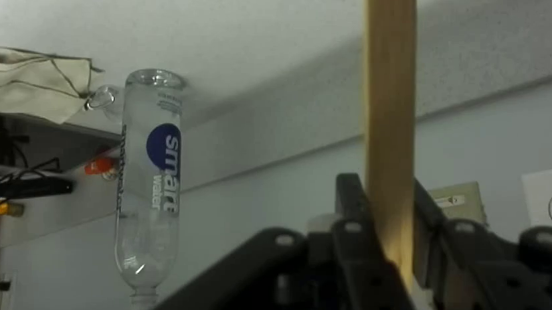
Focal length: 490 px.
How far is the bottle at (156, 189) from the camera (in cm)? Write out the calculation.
Real size ~ 6.9 cm
Edge pixels: (118, 188), (179, 191)
Size in pixels = sqrt((179 - 118)**2 + (191 - 188)**2) = 61 px
Depth = focal length * real size / size in pixels = 490 * 6.9 / 61 = 55.4 cm
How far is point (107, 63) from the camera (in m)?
0.597
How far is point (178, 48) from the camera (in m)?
0.568
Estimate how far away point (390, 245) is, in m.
0.144
